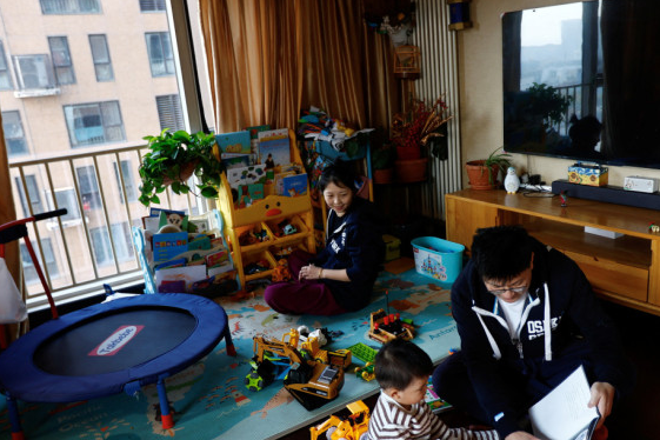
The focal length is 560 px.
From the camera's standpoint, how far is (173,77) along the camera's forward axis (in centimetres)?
401

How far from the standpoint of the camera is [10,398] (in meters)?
2.32

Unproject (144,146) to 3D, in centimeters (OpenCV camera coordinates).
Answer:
(-126, -50, 394)

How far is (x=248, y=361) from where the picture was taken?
113 inches

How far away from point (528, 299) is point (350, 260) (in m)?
1.42

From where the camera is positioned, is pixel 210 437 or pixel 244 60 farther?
pixel 244 60

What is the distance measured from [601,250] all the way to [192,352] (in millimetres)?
2181

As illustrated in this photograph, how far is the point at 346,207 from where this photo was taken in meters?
3.23

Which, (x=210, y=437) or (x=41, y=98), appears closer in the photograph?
(x=210, y=437)

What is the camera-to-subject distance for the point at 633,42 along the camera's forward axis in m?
2.96

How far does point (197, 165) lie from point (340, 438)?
2.09 m

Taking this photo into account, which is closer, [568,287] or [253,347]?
[568,287]

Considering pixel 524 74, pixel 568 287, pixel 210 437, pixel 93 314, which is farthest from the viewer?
pixel 524 74

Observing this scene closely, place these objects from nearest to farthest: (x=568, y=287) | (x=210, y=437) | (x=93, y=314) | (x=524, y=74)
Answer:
(x=568, y=287), (x=210, y=437), (x=93, y=314), (x=524, y=74)

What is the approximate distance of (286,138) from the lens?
3.95m

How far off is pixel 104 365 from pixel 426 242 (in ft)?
7.28

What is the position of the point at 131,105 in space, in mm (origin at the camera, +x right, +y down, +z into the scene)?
(-1477, -854, 4315)

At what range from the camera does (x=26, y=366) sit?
8.07 ft

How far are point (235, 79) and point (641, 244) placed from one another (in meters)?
2.75

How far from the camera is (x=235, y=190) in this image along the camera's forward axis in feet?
12.2

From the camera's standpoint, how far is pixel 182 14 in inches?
150

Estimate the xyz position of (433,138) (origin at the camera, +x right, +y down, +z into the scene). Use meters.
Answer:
(0.78, -0.61, 4.21)

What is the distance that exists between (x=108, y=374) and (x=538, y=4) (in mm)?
3170
